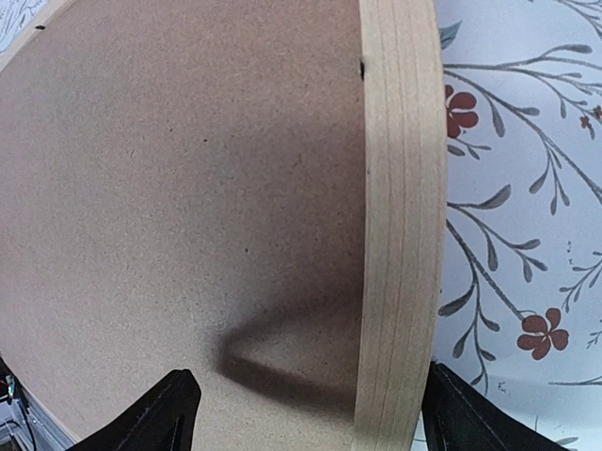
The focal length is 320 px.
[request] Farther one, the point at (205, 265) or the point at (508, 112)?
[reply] the point at (205, 265)
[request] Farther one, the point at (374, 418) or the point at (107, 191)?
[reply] the point at (107, 191)
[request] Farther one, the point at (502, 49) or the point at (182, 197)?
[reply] the point at (182, 197)
